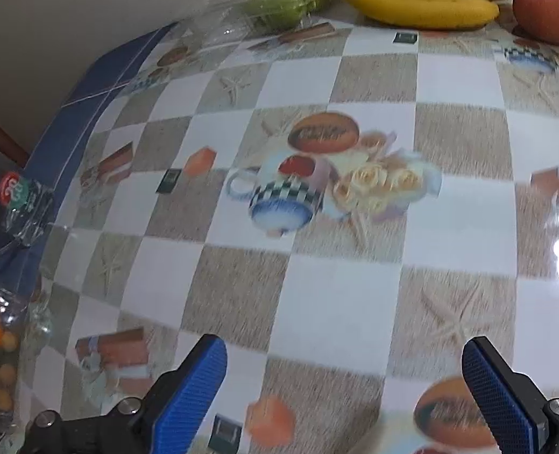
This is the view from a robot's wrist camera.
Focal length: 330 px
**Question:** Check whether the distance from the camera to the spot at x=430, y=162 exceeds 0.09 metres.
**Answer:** Yes.

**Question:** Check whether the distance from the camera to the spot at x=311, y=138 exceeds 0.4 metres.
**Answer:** No.

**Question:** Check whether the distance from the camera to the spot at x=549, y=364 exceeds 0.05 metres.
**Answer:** Yes.

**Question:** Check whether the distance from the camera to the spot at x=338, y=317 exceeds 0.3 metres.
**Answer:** No.

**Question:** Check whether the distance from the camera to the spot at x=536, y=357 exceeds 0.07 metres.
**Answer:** Yes.

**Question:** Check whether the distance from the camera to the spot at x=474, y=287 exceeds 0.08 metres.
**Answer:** Yes.

